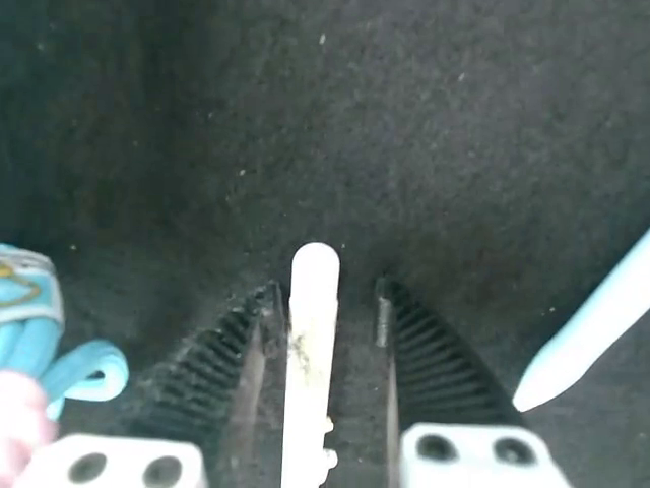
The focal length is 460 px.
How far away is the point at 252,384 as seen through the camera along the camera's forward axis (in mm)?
106

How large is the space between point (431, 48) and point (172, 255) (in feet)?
0.268

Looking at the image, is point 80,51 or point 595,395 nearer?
point 80,51

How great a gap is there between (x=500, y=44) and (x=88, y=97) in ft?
0.300

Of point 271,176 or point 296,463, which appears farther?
point 296,463

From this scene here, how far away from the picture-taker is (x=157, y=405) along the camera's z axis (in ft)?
0.285

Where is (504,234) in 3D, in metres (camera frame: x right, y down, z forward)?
(0.046, -0.001, 0.115)

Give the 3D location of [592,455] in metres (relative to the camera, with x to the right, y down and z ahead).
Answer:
(0.088, 0.069, 0.147)

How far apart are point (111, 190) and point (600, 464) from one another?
0.557 feet

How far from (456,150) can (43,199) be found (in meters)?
0.103

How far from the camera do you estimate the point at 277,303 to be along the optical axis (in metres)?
0.122

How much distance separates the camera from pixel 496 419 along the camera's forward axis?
0.085m

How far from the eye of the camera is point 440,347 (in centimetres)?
10.2

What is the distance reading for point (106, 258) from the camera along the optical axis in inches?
4.93

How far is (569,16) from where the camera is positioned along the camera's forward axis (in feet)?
0.305

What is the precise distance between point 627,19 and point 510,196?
4.2 centimetres

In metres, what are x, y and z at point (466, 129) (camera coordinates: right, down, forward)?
(0.033, -0.025, 0.104)

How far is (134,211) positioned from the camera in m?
0.118

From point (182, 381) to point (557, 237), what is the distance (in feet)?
0.306

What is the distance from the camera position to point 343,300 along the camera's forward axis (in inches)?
4.98

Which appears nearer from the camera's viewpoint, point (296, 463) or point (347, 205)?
point (347, 205)
